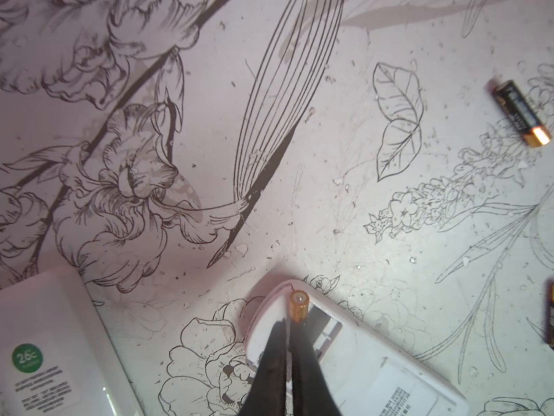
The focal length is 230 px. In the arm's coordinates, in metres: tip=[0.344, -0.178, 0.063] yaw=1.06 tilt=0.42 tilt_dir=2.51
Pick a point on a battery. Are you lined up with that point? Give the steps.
Battery: at (511, 100)
Spot straight below the gripper: (283, 294)
Error right in the picture: about 0.138 m
Error up in the picture: about 0.106 m
Picture right, in the arm's axes = (cos(yaw), sin(yaw)) = (cos(1.06), sin(1.06)) = (0.489, 0.872)
Picture up, in the arm's axes = (-sin(yaw), cos(yaw)) = (-0.872, 0.489)
Move = error right * picture right + error up * picture up = 0.138 * (0.489, 0.872) + 0.106 * (-0.872, 0.489) = (-0.025, 0.172) m
Target = tip + move = (0.344, -0.178) + (-0.025, 0.172) = (0.319, -0.006) m
Distance to move = sqrt((-0.025)^2 + 0.172^2) = 0.174 m
Lined up (within 0.02 m)? 0.174 >= 0.02, so no
